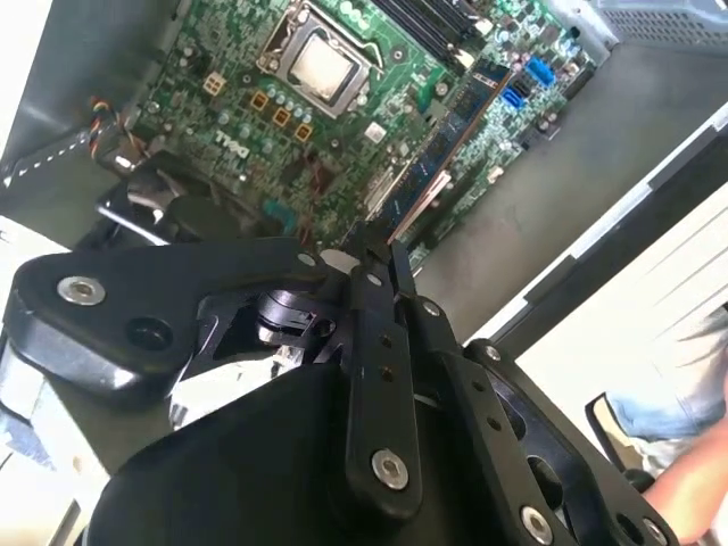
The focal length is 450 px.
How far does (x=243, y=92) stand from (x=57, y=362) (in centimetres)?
29.2

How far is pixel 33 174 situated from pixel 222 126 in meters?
0.134

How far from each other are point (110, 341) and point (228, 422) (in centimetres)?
2.0

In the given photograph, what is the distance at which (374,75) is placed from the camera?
314 millimetres

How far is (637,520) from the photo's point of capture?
3.15 inches

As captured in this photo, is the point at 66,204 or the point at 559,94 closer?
the point at 66,204

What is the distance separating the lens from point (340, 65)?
1.005 ft

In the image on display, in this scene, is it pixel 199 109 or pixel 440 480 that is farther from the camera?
pixel 199 109

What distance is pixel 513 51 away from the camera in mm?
309

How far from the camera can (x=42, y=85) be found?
0.191 m

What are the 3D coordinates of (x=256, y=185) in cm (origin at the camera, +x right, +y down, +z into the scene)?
(-8.3, -6.7, 35.2)

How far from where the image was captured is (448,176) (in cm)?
34.1

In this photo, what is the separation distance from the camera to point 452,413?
0.084 m

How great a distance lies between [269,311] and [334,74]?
0.823 ft

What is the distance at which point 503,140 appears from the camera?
340 millimetres

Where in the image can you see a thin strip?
[438,171]

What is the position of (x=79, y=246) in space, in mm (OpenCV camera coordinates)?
(-133, -12, 210)

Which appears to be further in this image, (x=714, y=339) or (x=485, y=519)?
(x=714, y=339)
